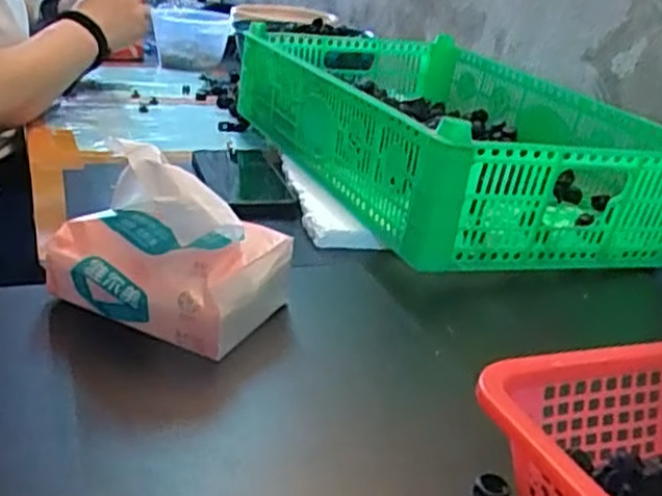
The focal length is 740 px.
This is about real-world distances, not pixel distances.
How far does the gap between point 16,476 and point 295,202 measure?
38.2 cm

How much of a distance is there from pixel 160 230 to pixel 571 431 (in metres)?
0.264

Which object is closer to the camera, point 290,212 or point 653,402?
point 653,402

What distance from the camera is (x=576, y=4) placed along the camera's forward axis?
34.20 inches

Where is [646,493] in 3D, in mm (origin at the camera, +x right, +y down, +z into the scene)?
(146, 114, 354)

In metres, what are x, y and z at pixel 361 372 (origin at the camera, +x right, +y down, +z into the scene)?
(0.018, 0.076, 0.450)

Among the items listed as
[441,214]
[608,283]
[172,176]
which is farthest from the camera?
[608,283]

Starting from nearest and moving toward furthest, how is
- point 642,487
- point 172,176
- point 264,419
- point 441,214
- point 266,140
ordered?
1. point 642,487
2. point 264,419
3. point 172,176
4. point 441,214
5. point 266,140

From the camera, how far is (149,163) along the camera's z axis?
1.481ft

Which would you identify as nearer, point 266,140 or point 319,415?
point 319,415

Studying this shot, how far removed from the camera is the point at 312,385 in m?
0.429

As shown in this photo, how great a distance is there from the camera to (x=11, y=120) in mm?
764

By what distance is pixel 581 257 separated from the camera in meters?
0.626

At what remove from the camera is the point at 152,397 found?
403 millimetres

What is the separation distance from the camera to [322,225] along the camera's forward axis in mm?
615

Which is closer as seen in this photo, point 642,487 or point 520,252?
point 642,487

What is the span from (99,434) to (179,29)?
102.5 cm

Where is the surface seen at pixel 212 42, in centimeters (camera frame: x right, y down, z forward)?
(-21.2, -36.8, 132.9)

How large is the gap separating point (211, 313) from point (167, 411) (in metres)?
0.062

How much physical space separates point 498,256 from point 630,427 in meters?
0.242

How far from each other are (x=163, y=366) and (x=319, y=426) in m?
0.103

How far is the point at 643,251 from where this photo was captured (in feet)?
2.132

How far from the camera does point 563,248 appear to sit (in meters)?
0.618
